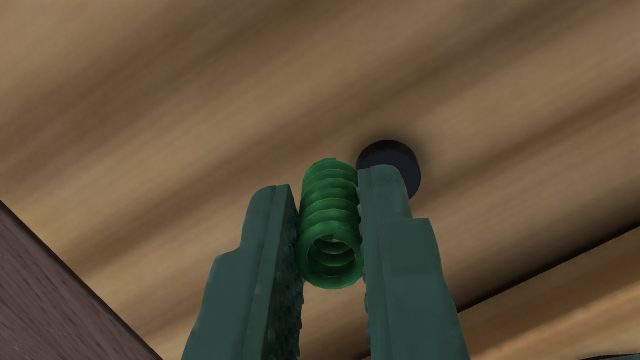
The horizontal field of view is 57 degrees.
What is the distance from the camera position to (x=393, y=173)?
14.0cm

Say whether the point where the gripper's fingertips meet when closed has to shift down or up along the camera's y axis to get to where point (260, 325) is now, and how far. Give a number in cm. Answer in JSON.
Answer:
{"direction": "down", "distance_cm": 1.7}

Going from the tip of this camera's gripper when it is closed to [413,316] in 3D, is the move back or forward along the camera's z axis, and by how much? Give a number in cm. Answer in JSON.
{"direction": "back", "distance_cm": 6.0}

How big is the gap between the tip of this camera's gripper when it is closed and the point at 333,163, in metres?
0.014

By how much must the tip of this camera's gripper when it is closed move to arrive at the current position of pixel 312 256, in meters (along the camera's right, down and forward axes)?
(-0.005, 0.011, -0.012)

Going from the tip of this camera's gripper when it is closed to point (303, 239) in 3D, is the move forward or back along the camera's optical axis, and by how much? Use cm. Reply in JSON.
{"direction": "back", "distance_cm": 2.1}

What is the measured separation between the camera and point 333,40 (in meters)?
0.203

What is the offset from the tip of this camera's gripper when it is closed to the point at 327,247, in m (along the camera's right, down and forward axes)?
(-0.001, 0.010, -0.004)

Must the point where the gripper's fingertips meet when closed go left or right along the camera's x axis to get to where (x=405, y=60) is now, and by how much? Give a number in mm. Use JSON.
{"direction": "right", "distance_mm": 27}

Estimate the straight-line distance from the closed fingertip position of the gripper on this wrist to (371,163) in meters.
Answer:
0.064

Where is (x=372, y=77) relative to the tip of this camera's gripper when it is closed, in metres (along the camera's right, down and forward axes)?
(0.016, -0.044, 0.056)

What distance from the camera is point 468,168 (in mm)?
223

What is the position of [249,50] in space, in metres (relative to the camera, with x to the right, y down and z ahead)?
(-0.025, -0.046, 0.206)

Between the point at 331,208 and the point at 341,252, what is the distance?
1.5 centimetres

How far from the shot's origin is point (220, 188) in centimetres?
23.0

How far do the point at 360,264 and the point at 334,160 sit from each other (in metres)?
0.038

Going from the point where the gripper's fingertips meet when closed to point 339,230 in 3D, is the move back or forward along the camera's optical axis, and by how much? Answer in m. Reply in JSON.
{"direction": "back", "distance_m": 0.024}

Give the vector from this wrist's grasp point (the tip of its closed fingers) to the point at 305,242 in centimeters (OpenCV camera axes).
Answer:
(-0.6, 0.7, -2.1)

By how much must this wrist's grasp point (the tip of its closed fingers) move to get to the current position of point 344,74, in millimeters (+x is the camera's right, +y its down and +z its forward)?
(6, -45, 56)

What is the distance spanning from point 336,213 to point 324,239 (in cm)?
2.0
